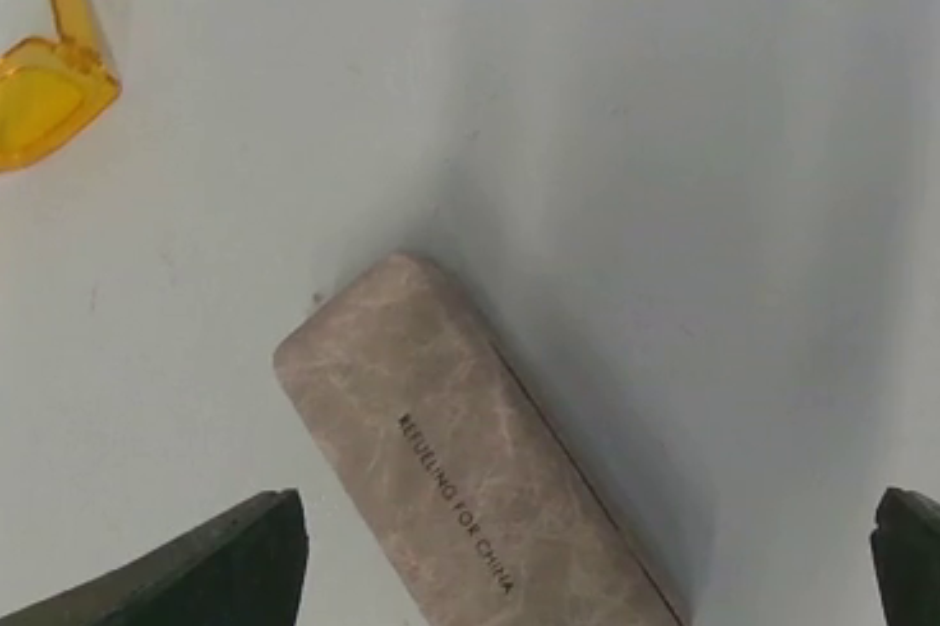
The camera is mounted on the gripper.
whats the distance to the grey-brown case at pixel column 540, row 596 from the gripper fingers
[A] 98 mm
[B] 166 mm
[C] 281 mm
B
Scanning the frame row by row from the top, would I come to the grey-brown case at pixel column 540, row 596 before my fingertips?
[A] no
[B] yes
A
